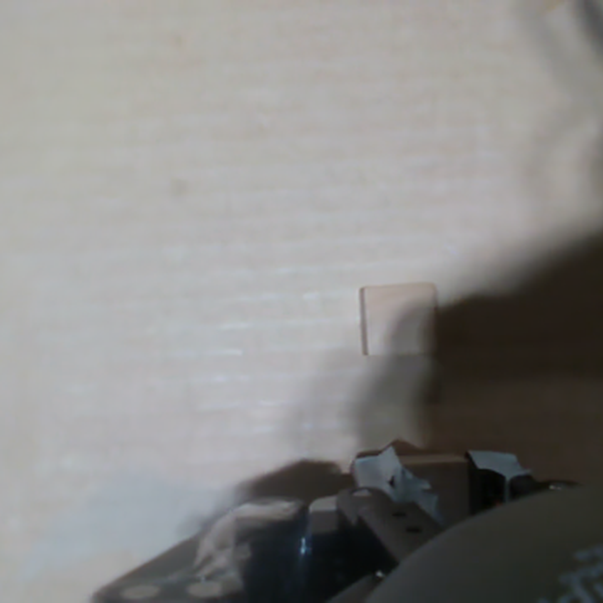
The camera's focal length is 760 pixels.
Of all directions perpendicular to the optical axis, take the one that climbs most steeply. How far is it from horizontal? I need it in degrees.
5
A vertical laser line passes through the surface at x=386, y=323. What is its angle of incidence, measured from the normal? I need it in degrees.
5
